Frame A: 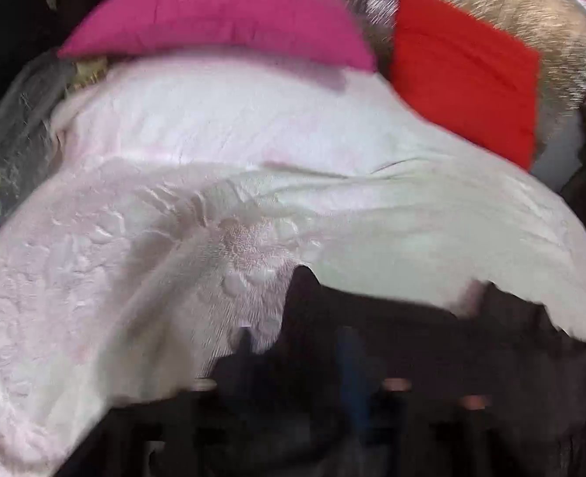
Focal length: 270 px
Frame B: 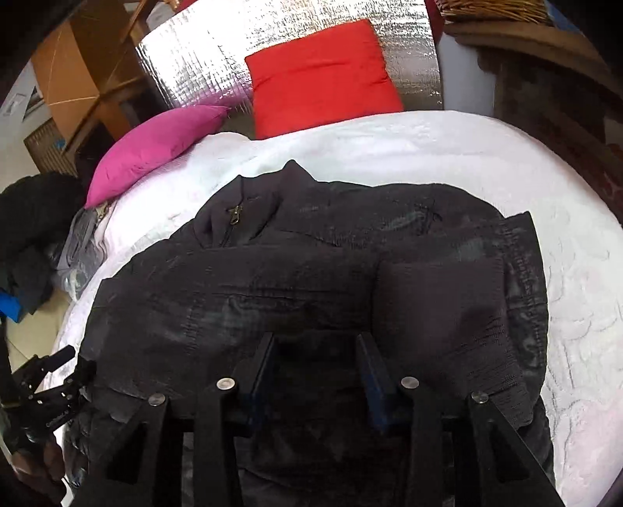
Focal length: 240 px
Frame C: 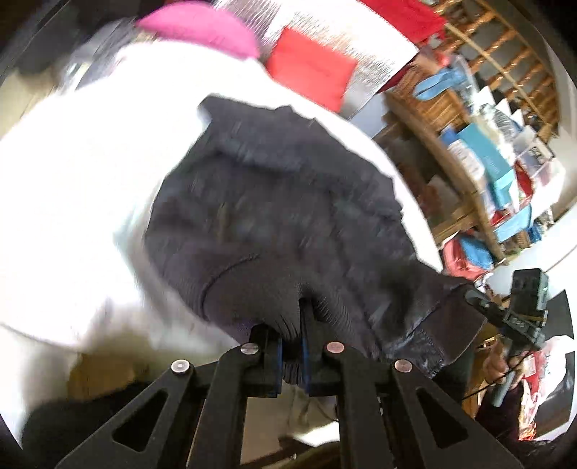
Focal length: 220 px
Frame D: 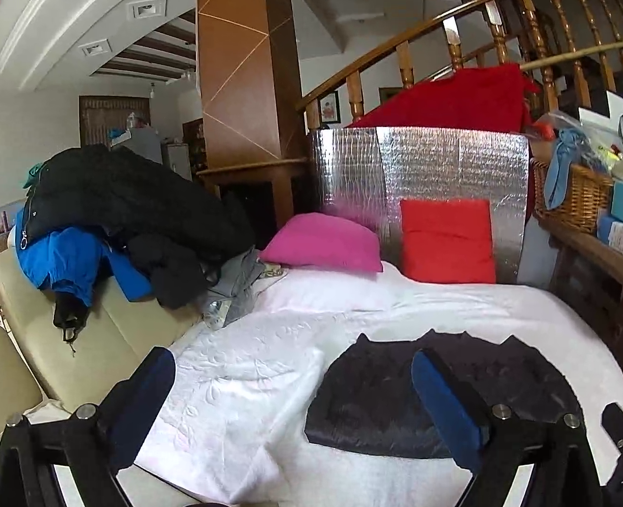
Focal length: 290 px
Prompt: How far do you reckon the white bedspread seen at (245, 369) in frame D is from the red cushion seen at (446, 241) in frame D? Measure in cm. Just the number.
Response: 90.5

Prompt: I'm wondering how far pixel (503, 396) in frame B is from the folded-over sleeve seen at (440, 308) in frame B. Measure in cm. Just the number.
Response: 6.3

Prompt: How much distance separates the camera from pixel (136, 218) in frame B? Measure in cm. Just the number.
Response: 45.2

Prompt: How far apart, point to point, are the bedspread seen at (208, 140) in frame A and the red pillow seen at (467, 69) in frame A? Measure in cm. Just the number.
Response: 54.5

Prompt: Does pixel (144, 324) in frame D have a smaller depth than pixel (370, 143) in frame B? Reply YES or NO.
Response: NO.

